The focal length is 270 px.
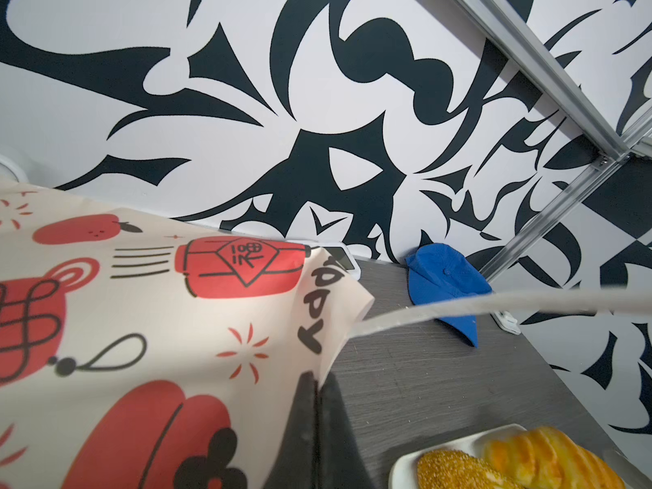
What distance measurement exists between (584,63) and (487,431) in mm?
590

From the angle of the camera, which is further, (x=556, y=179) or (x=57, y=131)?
(x=556, y=179)

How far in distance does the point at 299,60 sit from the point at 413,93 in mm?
189

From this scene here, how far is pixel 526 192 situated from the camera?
685 millimetres

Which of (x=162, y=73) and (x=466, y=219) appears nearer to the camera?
(x=162, y=73)

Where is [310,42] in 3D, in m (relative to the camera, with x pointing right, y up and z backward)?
(-0.020, 0.237, -0.332)

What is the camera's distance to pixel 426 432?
14.13 inches

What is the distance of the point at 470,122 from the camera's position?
49.3 cm

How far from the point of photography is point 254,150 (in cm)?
39.5

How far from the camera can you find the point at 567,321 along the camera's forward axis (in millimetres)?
698

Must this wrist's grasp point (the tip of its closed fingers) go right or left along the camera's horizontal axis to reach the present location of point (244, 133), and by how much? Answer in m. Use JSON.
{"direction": "left", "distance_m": 0.111}

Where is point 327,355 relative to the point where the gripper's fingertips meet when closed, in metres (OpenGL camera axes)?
(0.005, 0.008, -0.009)

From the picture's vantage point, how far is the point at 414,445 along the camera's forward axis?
1.108ft

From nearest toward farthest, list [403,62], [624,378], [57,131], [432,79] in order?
[57,131]
[403,62]
[432,79]
[624,378]

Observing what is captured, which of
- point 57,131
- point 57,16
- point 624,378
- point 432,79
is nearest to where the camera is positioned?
point 57,16

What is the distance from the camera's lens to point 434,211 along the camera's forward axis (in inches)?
24.34

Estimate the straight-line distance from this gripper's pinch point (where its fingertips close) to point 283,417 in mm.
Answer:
20

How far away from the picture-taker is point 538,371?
2.017ft

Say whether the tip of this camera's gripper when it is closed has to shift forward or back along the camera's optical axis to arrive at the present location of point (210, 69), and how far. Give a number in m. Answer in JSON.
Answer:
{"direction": "forward", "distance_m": 0.219}

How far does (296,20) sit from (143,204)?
312mm

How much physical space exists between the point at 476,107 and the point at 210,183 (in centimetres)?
46.4

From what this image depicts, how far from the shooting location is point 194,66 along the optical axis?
1.009 ft

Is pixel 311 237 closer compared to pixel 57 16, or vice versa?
pixel 57 16

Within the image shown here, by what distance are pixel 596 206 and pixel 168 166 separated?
0.929 meters

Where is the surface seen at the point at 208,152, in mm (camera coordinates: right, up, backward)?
(-167, 122, -374)

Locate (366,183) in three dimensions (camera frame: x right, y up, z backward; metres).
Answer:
(0.074, 0.106, -0.506)

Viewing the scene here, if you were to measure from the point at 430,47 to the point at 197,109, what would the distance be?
33.1 cm
